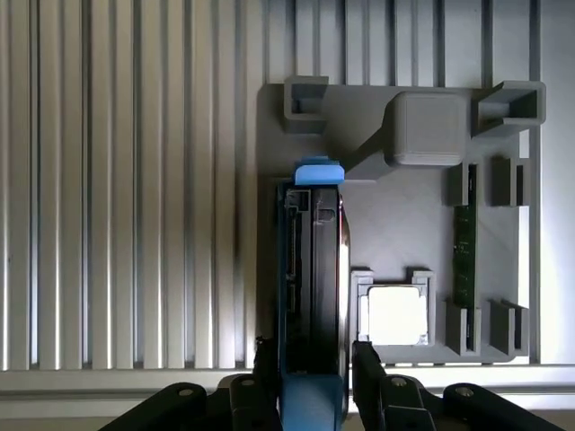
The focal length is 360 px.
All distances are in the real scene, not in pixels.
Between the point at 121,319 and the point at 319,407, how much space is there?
21.7 centimetres

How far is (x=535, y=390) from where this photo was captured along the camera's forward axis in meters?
0.284

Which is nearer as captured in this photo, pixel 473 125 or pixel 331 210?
pixel 331 210

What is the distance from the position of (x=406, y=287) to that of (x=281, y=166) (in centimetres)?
13.0

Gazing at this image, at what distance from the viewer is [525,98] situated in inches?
9.75

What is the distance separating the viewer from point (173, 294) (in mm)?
276

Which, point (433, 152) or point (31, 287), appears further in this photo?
point (31, 287)

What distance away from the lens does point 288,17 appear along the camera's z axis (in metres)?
0.276

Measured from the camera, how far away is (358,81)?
277 mm

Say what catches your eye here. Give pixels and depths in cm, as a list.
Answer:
- disk [315, 269]: 12.3 cm

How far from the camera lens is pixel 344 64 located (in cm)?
27.7

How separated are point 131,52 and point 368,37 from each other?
186 millimetres

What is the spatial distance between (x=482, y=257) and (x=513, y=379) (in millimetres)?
107

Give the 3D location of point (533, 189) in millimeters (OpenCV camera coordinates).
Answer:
(198, -24, 282)

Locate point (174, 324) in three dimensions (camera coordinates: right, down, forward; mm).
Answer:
(-88, 82, 276)

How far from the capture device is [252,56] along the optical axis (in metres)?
0.275

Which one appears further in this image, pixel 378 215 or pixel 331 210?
pixel 378 215

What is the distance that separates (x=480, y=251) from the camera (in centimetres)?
27.1
